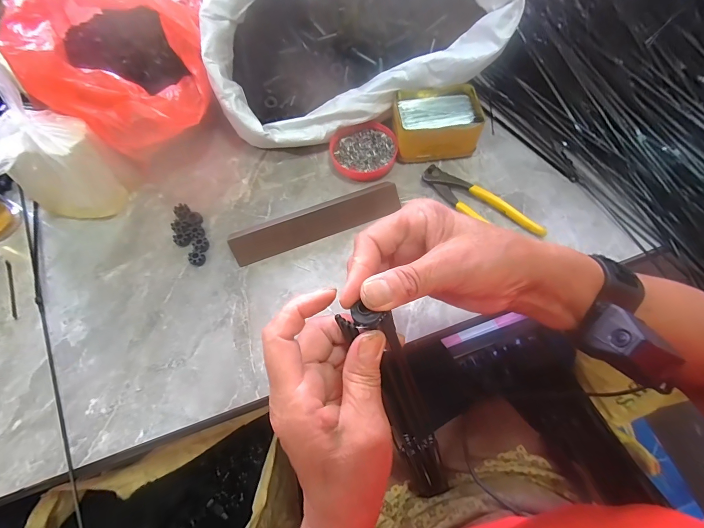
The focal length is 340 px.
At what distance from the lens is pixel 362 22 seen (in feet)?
1.509

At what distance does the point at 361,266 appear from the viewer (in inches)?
8.20

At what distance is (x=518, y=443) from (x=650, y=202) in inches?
14.38

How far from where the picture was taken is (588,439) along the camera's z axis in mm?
915

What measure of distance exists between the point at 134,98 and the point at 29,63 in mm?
105

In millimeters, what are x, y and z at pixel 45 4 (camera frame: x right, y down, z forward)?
(-409, -346, 448)

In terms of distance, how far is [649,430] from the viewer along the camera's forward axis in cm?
101.9

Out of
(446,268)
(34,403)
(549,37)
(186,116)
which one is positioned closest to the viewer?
(446,268)

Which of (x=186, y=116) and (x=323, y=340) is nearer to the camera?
(x=323, y=340)

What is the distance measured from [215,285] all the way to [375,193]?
0.229 metres

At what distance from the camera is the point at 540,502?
0.399 m

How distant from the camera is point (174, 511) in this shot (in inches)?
20.95

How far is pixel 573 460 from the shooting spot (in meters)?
0.925

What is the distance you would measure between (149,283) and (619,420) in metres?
1.223

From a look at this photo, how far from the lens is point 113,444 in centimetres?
33.9

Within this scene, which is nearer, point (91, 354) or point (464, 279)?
point (464, 279)

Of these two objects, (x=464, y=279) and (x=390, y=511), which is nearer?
(x=464, y=279)

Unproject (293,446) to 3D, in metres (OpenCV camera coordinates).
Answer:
(-0.031, 0.098, 0.181)

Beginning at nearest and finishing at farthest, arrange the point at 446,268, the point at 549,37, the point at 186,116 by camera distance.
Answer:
the point at 446,268 → the point at 186,116 → the point at 549,37

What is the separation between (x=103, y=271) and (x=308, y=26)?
17.21 inches

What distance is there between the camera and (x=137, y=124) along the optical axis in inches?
15.84

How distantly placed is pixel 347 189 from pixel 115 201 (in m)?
0.314

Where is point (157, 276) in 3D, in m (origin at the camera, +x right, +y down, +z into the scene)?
(-0.240, 0.016, 0.413)
